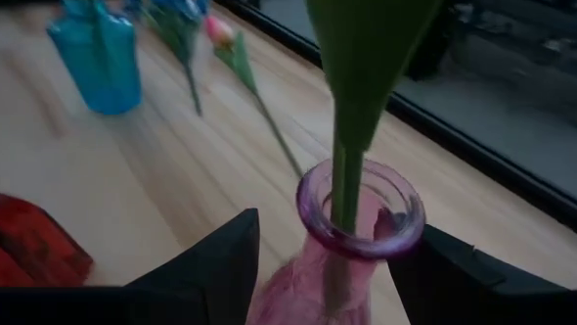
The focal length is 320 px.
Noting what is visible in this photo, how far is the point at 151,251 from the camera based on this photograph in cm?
22.1

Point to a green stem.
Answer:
(345,185)

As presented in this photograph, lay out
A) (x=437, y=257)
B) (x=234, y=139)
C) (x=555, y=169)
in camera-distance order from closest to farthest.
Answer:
(x=437, y=257) → (x=234, y=139) → (x=555, y=169)

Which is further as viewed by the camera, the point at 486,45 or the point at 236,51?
the point at 486,45

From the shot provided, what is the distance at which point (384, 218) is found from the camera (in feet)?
0.286

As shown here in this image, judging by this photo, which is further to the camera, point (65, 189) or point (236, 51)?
point (236, 51)

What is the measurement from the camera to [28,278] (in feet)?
0.509

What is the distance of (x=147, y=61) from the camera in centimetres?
40.1

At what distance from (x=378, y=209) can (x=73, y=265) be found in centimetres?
18.6

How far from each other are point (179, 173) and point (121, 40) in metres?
0.134

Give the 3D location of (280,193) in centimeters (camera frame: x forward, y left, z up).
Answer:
(27.1, 0.7, -2.6)

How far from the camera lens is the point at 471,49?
255.8 centimetres

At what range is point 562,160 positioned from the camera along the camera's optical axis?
1.704m

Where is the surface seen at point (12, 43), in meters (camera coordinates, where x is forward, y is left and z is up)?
(0.394, 0.337, 0.145)

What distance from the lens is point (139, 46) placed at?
427 millimetres

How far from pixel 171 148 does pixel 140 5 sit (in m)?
0.304

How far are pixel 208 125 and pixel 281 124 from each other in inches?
2.94

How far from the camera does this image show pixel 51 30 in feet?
0.900
